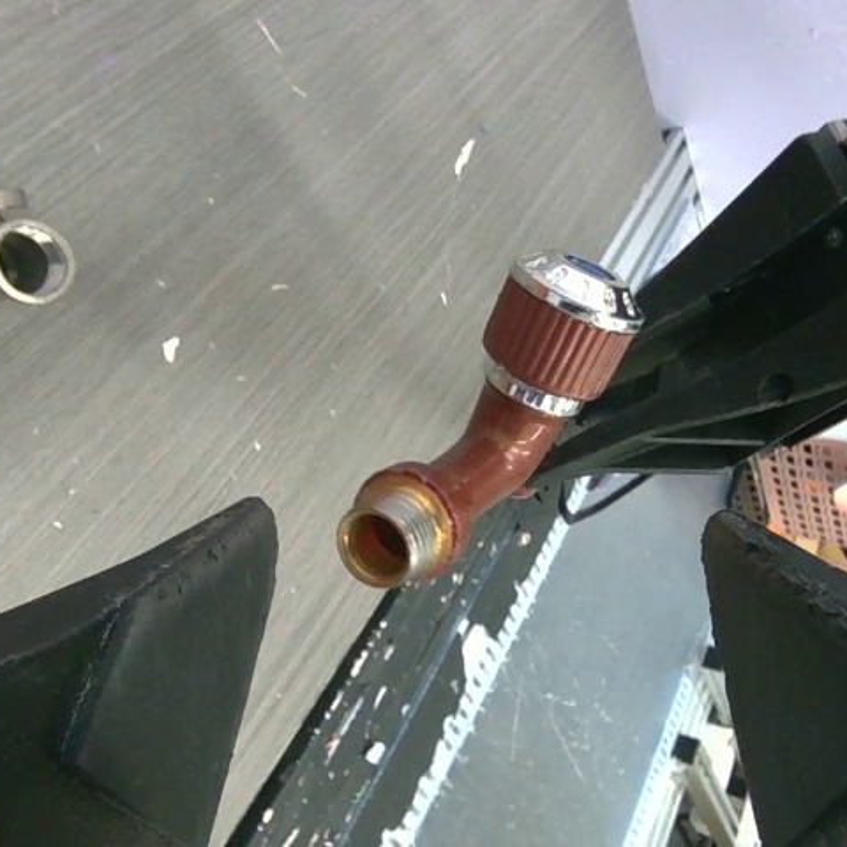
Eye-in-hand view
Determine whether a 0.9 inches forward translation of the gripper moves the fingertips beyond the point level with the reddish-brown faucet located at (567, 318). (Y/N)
N.
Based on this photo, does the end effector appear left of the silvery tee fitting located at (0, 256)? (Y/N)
N.
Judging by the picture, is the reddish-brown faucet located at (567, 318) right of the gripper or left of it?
right
